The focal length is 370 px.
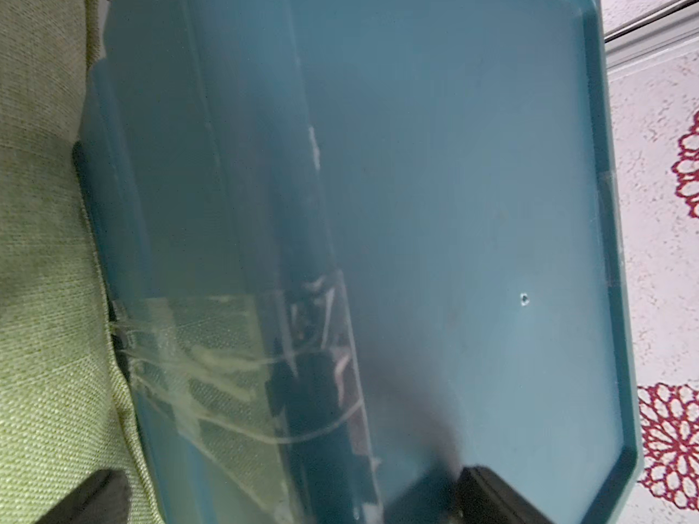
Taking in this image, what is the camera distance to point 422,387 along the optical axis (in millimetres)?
90

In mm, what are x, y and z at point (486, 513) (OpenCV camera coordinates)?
(31, 55, 88)

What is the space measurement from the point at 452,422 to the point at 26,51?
7.90 inches

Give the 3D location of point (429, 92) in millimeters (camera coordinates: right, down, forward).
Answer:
(19, -39, 96)

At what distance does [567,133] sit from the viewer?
15.6 cm

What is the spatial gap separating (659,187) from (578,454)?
23.47 inches

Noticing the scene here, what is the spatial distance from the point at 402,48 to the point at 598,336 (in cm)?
14.5

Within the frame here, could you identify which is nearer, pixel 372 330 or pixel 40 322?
pixel 372 330

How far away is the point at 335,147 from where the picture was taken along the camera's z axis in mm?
73

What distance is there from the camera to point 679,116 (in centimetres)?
58.3

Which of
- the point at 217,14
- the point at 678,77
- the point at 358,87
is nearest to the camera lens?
the point at 217,14

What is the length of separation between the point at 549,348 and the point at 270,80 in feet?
0.417

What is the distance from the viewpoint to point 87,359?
5.73 inches

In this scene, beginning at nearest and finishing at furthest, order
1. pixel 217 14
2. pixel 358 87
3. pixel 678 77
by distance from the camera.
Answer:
pixel 217 14 < pixel 358 87 < pixel 678 77

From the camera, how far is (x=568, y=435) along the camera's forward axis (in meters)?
0.146

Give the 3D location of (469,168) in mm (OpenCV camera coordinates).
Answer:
(32, -24, 108)

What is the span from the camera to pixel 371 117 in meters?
0.081

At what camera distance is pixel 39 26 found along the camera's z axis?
0.142m

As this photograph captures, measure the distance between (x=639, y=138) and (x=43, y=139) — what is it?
73.6cm

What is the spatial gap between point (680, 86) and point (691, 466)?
501mm

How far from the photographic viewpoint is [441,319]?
9.6 cm

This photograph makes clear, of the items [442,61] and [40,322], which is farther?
[40,322]

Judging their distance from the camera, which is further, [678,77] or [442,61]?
[678,77]
